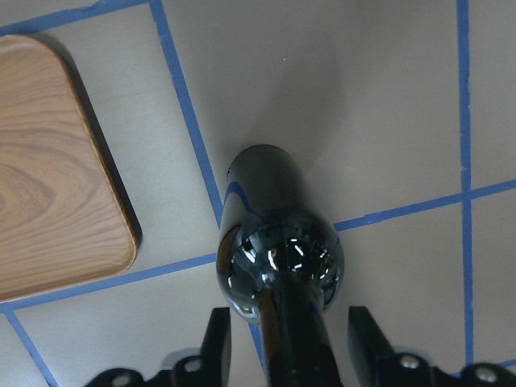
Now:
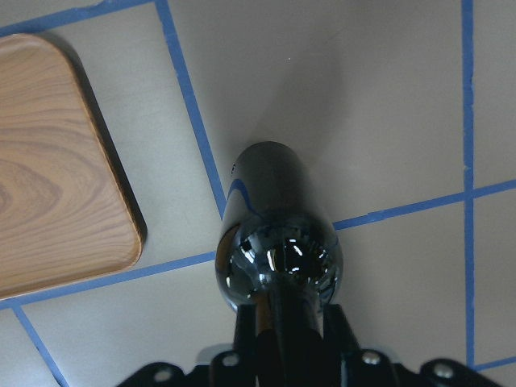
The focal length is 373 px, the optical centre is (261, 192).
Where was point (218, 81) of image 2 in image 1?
[213, 82]
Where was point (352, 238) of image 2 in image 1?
[351, 239]
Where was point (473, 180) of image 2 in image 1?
[471, 181]
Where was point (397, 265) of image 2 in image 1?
[394, 268]
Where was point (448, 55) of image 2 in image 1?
[444, 55]
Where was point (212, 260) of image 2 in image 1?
[209, 262]
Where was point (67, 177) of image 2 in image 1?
[60, 180]
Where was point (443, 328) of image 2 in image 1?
[442, 331]
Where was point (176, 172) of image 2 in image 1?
[171, 175]
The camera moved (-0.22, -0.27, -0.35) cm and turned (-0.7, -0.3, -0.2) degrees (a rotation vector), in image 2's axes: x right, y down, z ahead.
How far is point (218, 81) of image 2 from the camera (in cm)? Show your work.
Same point in image 1: (213, 82)
Lens distortion: small
With the camera's turn undone = (213, 82) rotated by (0.7, 0.3, 0.2) degrees = (215, 77)
Disparity in y = 77 - 81 = -4 px, too small to triangulate
Depth by eye ≈ 32.8 cm
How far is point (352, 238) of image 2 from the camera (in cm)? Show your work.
Same point in image 1: (351, 239)
Lens distortion: small
With the camera's turn undone = (351, 239) rotated by (0.7, 0.3, 0.2) degrees = (353, 235)
Disparity in y = 235 - 238 = -3 px, too small to triangulate
Depth by eye ≈ 39.6 cm
